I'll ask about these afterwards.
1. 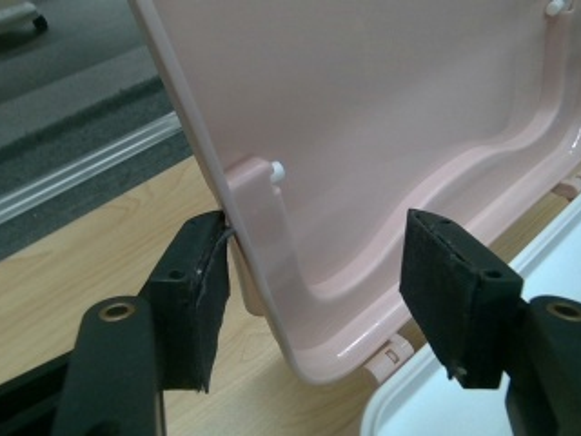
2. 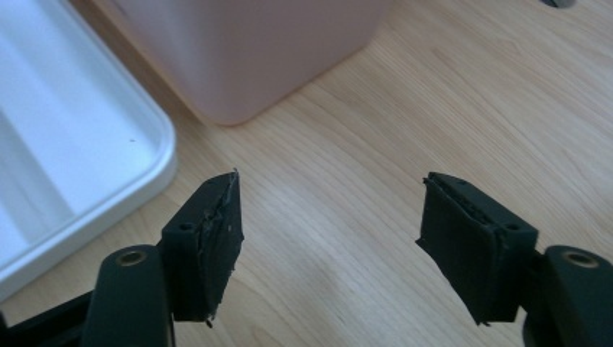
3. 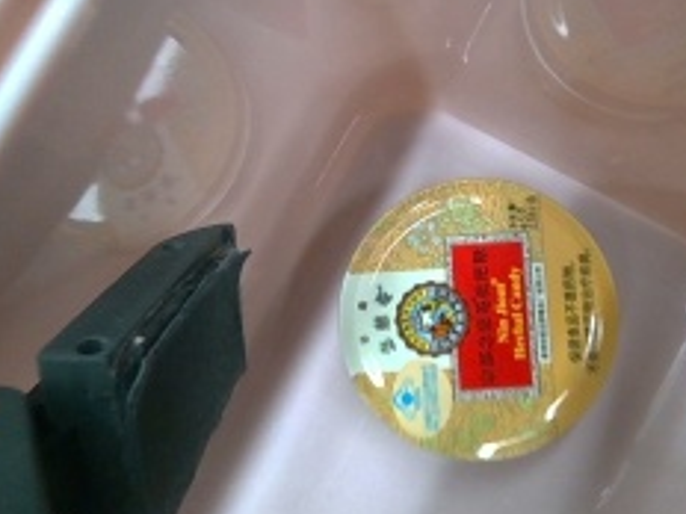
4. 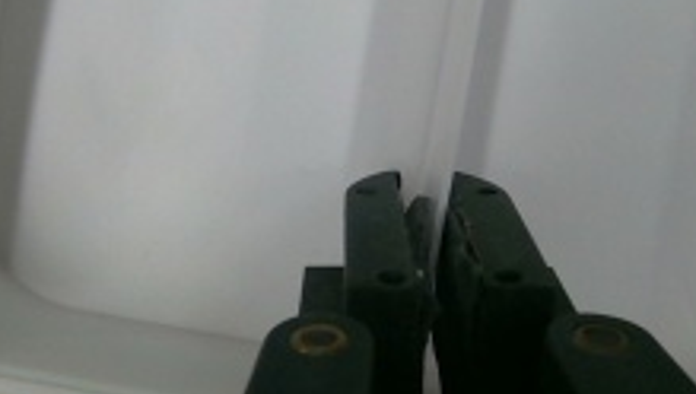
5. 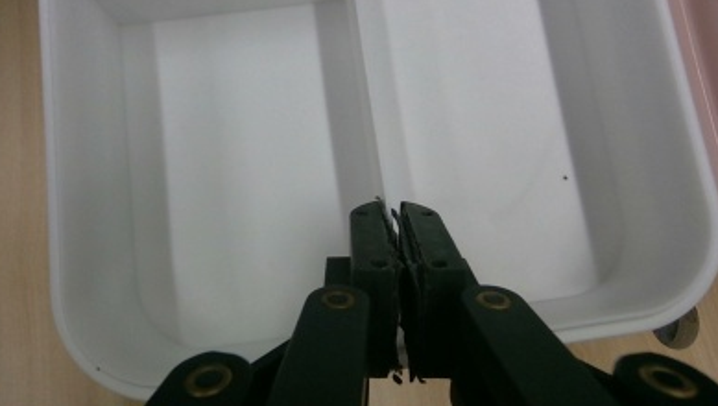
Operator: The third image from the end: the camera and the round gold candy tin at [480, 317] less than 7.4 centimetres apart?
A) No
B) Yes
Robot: A) No
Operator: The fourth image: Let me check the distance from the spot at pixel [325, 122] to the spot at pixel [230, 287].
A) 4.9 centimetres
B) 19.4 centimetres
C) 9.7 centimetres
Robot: A) 4.9 centimetres
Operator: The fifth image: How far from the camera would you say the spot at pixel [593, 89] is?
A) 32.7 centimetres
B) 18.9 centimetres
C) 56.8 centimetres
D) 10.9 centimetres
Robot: B) 18.9 centimetres
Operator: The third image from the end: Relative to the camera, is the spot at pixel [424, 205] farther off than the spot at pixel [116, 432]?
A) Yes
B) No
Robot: A) Yes
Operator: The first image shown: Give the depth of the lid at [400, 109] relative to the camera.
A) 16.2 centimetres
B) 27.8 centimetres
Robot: A) 16.2 centimetres
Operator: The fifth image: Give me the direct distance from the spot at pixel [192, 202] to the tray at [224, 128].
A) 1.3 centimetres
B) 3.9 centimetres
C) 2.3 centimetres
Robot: B) 3.9 centimetres
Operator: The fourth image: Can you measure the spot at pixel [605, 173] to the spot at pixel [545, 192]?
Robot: 1.6 centimetres
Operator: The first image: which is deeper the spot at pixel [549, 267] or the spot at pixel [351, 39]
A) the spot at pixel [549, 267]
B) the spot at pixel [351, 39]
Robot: A) the spot at pixel [549, 267]
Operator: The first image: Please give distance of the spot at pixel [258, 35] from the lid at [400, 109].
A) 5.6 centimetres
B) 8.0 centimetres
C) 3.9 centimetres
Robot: B) 8.0 centimetres
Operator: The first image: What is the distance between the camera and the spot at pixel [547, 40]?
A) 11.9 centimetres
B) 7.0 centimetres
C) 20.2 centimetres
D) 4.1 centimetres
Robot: C) 20.2 centimetres
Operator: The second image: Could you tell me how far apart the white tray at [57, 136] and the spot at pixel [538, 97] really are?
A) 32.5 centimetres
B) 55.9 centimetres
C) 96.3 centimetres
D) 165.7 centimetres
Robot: A) 32.5 centimetres
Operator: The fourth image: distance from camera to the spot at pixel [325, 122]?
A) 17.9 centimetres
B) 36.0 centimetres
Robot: A) 17.9 centimetres
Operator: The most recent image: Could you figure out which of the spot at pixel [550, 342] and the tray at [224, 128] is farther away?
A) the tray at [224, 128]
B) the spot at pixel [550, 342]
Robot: A) the tray at [224, 128]
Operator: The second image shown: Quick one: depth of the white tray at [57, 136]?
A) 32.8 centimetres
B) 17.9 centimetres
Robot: B) 17.9 centimetres
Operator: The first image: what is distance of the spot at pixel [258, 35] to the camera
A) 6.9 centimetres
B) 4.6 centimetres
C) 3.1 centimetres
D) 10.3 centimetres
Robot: D) 10.3 centimetres
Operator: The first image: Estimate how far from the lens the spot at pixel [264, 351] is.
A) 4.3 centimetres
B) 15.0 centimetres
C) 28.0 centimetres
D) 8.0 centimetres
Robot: C) 28.0 centimetres
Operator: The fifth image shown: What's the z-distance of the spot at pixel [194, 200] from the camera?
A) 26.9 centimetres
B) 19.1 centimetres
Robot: B) 19.1 centimetres
